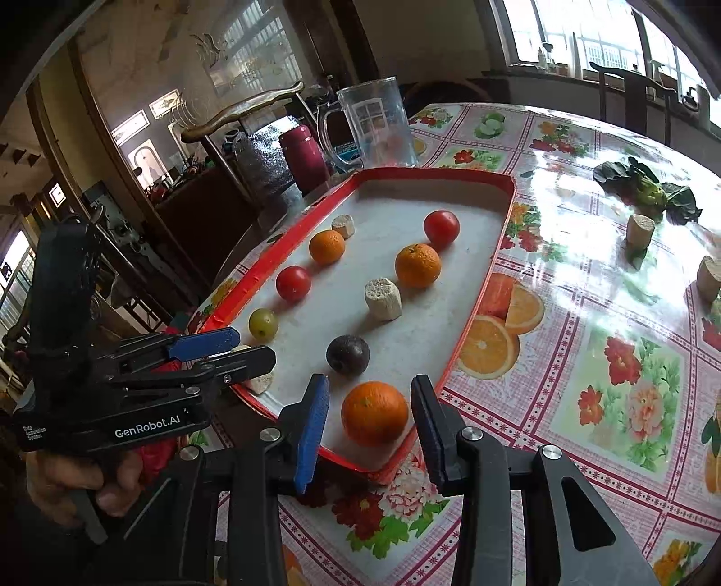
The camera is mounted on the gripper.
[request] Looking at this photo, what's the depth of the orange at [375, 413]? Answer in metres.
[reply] 0.129 metres.
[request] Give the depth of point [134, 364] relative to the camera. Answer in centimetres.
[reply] 13.6 centimetres.
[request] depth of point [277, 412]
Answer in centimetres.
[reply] 17.2 centimetres.
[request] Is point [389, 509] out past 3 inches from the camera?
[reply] Yes.
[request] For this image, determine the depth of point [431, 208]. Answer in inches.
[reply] 11.1 inches.
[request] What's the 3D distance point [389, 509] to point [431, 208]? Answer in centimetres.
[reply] 27.7 centimetres.
